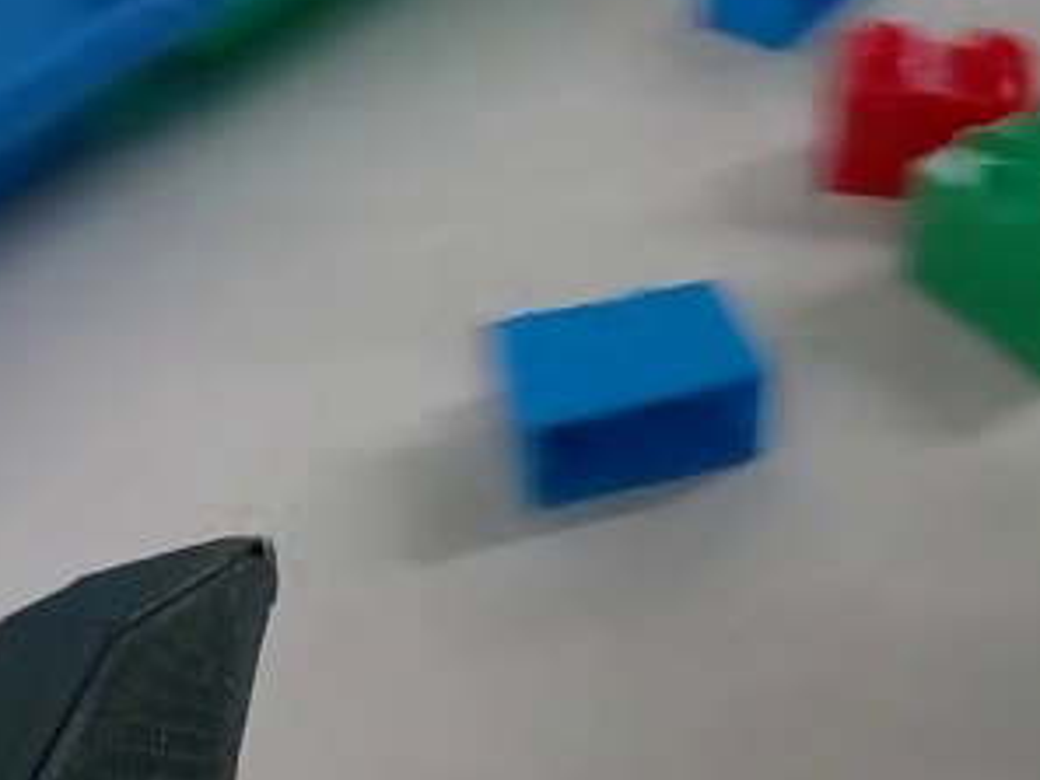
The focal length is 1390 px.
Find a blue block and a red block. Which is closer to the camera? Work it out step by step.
Blue block: pixel (632, 390), depth ≈ 17.5 cm
Red block: pixel (912, 92), depth ≈ 21.7 cm
Comparison: 17.5 < 21.7
Closer to the camera: blue block
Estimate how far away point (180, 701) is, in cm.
8.2
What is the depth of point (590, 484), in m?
0.18
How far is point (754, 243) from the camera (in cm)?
22.1
